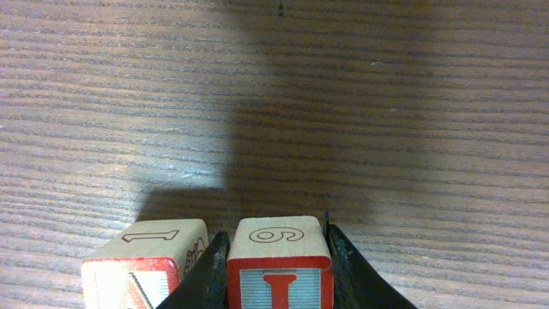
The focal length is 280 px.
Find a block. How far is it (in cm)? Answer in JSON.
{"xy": [279, 262], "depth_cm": 7.6}
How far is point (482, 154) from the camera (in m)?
0.100
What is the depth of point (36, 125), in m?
0.107
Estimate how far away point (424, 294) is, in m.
0.109
